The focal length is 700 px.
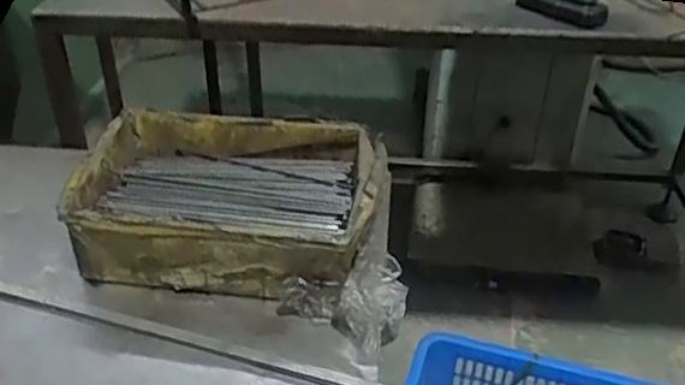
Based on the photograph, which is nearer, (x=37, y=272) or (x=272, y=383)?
(x=272, y=383)

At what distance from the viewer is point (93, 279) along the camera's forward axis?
23.62 inches

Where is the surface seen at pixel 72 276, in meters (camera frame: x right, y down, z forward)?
(-0.232, 0.072, 0.607)

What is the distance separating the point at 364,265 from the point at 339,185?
3.55 inches

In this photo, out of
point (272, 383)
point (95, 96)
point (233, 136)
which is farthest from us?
point (95, 96)

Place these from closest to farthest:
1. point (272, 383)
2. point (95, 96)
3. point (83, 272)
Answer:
point (272, 383), point (83, 272), point (95, 96)

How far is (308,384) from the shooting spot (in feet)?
1.700

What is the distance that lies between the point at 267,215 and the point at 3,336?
0.227 metres

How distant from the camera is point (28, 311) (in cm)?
56.8

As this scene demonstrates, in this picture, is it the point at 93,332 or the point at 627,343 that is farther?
the point at 627,343

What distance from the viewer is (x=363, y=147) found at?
2.173 ft

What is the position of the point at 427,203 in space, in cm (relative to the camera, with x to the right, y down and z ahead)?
(22.7, 3.1, 188.5)

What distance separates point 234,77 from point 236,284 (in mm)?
2000

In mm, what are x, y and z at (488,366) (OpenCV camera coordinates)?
(230, 273, 1107)

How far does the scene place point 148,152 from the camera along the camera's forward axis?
717 mm

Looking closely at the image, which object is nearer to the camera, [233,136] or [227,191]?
[227,191]

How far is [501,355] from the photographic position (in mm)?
1076

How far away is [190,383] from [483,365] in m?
0.691

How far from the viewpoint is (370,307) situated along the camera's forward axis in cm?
55.0

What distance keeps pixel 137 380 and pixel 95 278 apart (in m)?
0.115

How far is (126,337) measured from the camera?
1.814 ft

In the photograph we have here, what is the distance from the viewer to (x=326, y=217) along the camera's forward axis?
61.3 centimetres

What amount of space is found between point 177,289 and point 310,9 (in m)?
0.484
